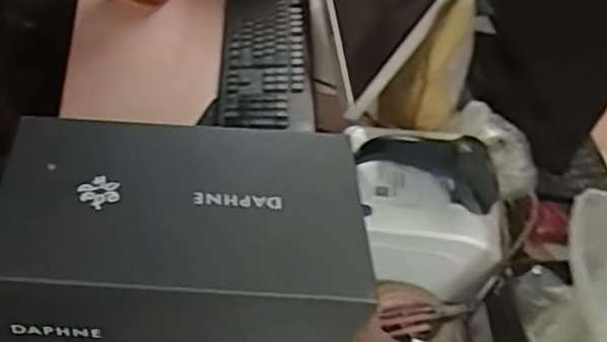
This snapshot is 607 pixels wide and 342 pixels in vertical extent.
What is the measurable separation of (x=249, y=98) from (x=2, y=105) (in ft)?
2.126

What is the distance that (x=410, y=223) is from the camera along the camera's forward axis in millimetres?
765

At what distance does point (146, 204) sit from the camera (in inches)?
20.12

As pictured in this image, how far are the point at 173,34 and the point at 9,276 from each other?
779 mm

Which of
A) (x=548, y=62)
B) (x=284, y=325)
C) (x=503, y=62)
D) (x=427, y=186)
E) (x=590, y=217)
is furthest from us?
(x=503, y=62)

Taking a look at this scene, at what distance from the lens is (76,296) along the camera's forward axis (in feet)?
1.503

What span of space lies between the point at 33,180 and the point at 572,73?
0.663 metres

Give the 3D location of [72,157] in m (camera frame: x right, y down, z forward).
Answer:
(-0.195, -0.013, 0.526)

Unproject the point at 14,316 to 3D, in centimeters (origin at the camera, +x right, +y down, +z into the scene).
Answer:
(-22.6, 11.3, 47.0)

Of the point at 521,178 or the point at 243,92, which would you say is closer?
the point at 521,178

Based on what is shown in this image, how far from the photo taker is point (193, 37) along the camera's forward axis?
3.763 ft

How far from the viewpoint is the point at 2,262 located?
0.435 m

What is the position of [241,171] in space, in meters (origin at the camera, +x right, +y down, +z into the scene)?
(-0.053, 0.001, 0.541)

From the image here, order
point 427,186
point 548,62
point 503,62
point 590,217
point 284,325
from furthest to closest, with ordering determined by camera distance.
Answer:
1. point 503,62
2. point 548,62
3. point 427,186
4. point 590,217
5. point 284,325

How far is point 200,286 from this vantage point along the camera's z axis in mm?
466

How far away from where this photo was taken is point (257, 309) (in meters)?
0.485

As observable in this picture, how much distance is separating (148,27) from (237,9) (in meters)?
0.168

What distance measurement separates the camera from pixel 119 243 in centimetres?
47.7

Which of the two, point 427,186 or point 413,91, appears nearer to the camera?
point 427,186

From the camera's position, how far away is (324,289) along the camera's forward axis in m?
0.482

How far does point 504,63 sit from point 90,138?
2.229 feet

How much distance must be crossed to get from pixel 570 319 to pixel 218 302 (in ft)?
1.199

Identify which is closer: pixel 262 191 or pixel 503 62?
pixel 262 191
